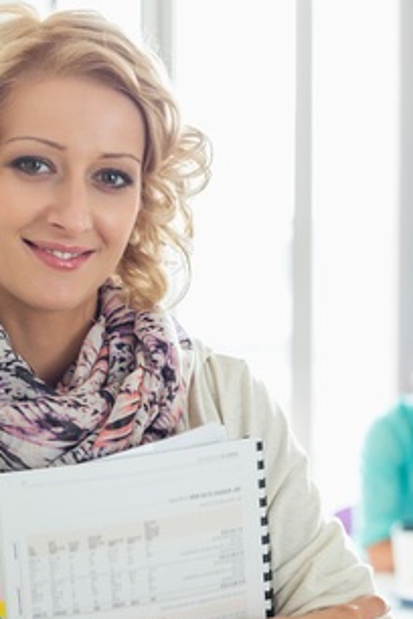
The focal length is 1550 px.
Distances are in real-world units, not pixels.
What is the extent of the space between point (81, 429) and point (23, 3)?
387 millimetres

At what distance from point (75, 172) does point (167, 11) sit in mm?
5246

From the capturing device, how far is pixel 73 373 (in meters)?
1.37

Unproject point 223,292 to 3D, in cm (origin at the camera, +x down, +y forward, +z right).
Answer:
(-7, 638, 7)

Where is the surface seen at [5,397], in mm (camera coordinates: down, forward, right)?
(73, 1298, -167)

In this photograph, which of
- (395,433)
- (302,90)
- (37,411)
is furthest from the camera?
(302,90)

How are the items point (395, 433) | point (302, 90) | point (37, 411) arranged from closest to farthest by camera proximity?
point (37, 411) < point (395, 433) < point (302, 90)

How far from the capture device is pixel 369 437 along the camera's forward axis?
3.91 metres

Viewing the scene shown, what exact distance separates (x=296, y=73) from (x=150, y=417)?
201 inches

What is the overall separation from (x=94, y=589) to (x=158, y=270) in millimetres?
331

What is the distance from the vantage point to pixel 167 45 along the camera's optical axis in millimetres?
6425

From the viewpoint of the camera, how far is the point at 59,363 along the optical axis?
1405mm

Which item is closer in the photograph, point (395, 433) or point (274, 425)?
point (274, 425)

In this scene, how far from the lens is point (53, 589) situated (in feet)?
4.22

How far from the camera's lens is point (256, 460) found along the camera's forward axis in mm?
1350

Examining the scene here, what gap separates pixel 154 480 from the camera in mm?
1310

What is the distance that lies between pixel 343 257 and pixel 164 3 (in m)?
1.30

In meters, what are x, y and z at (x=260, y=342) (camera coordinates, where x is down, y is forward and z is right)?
(0.14, 6.37, 0.22)

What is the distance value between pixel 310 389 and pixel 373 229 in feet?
2.28

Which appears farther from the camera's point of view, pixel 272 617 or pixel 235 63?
pixel 235 63

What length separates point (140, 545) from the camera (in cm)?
131

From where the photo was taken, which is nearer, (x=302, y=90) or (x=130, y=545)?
(x=130, y=545)

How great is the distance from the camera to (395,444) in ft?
12.8
